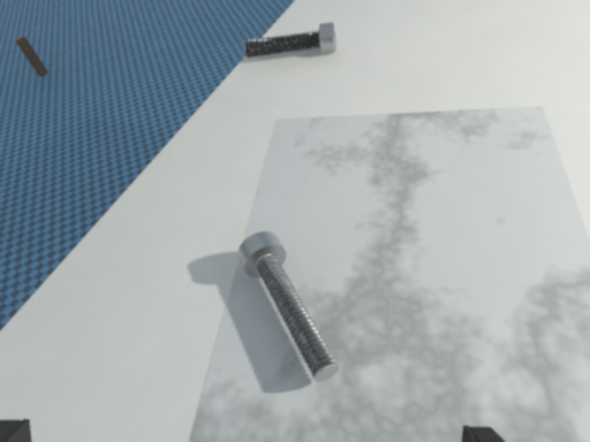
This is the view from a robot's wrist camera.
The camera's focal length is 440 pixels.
### Let me check the distance from point 484,314 to the bolt at 294,313. I need it in centimeters. Reply in plain English.
~11.4 cm

### whether the bolt at 294,313 is farther from the viewer than point 377,55
No.

### From where this photo was taken, how far away is point 219,273? I need it in centimeters. Reply in plain English.
Roughly 31.6 cm from the viewpoint.

### Along the viewing direction, how far away is point 413,176? I need it in centimeters. Reply in plain English.
Its depth is about 34.5 cm.

### Kindly provide the distance between point 451,305 and point 377,55. I need it in centimeters. Reply in plain English.
I get 30.3 cm.

### Is point 484,314 more in the foreground than point 493,43?
Yes.

### Range to point 39,340? I need it in centimeters. Reply in plain English.
It's roughly 30.4 cm from the lens.

